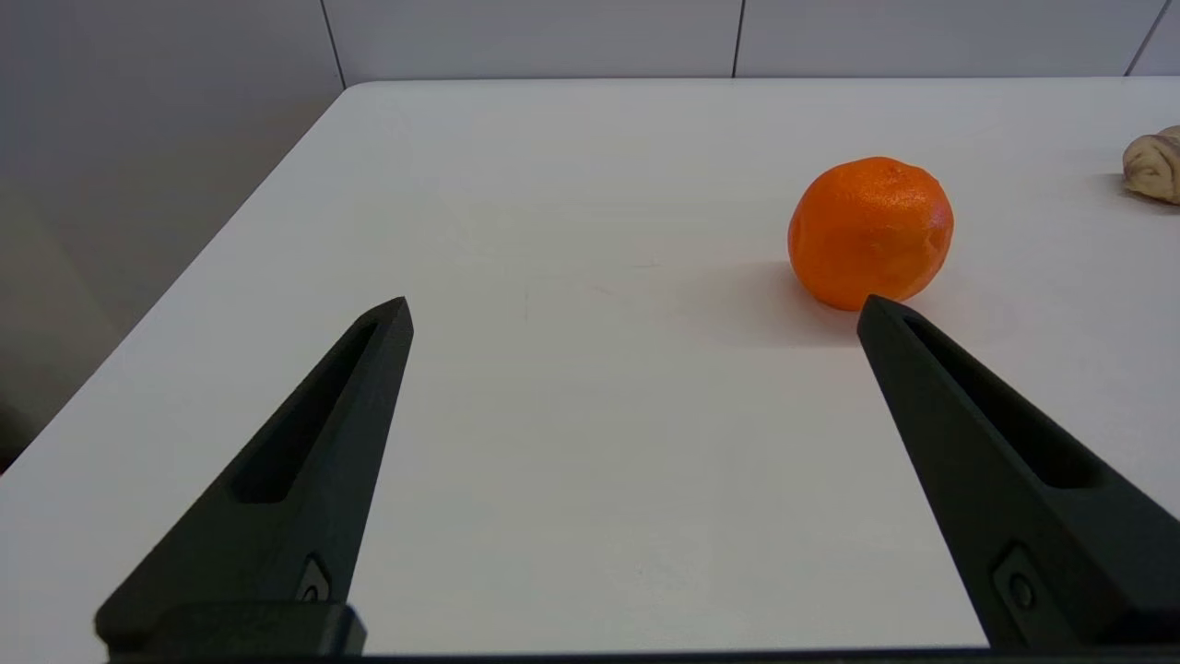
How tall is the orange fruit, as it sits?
about 75 mm
